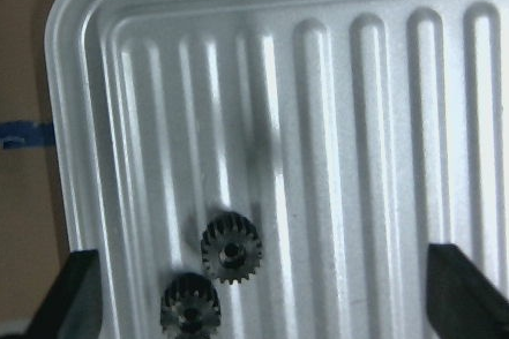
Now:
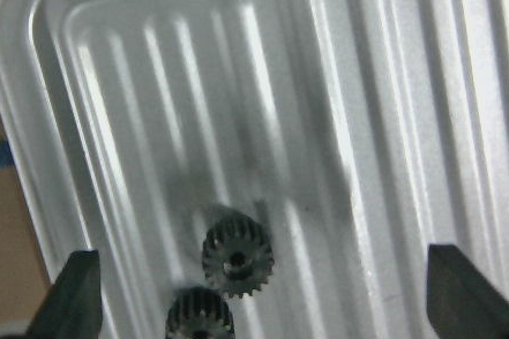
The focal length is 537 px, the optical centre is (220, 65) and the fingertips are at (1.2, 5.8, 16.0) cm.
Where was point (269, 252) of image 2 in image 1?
[260, 247]
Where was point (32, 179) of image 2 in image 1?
[67, 159]
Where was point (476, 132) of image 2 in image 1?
[443, 166]
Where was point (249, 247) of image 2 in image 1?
[244, 240]
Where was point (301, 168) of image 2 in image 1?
[294, 179]
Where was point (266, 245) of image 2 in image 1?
[258, 240]
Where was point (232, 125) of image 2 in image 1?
[241, 135]
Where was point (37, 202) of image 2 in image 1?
[68, 179]
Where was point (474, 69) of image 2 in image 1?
[448, 114]
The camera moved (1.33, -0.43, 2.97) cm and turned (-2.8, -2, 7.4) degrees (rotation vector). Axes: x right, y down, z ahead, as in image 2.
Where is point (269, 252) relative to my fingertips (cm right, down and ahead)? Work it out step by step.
Match in image 1: (260, 247)
Lens distortion: small
With the camera's turn undone = (260, 247) rotated by (2.8, 2, -7.4) degrees = (299, 211)
Disparity in y = 211 - 252 = -41 px
Pixels from centre = 211 - 65 = 146 px
Depth = (focal length * move down - pixels from centre * move ahead) / disparity = (537 * (-0.43) - 146 * 2.97) / (-41) = (-230.91 - 433.62) / (-41) = -664.53 / (-41) = 16.2 cm
Right of the camera = (x - centre x) * depth / focal length = (269 - 220) * 16.2 / 537 = 1.5 cm
Down from the camera = (y - centre y) * depth / focal length = (252 - 65) * 16.2 / 537 = 5.6 cm
From the fingertips = (right, down, depth) - fingertips = (1.5, 5.6, 16.2) - (1.2, 5.8, 16.0) = (0.3, -0.2, 0.2) cm
Between the fingers? yes
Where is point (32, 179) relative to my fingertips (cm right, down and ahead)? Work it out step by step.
Match in image 1: (67, 159)
Lens distortion: small
With the camera's turn undone = (67, 159) rotated by (2.8, 2, -7.4) degrees = (100, 149)
Disparity in x = 100 - 32 = 68 px
Pixels from centre = 100 - 220 = -120 px
Depth = (focal length * move right - pixels from centre * move ahead) / disparity = (537 * 1.33 - (-120) * 2.97) / 68 = (714.21 - (-356.4)) / 68 = 1070.61 / 68 = 15.7 cm
Right of the camera = (x - centre x) * depth / focal length = (32 - 220) * 15.7 / 537 = -5.5 cm
Down from the camera = (y - centre y) * depth / focal length = (179 - 65) * 15.7 / 537 = 3.3 cm
From the fingertips = (right, down, depth) - fingertips = (-5.5, 3.3, 15.7) - (1.2, 5.8, 16.0) = (-6.7, -2.5, -0.3) cm
Between the fingers? no
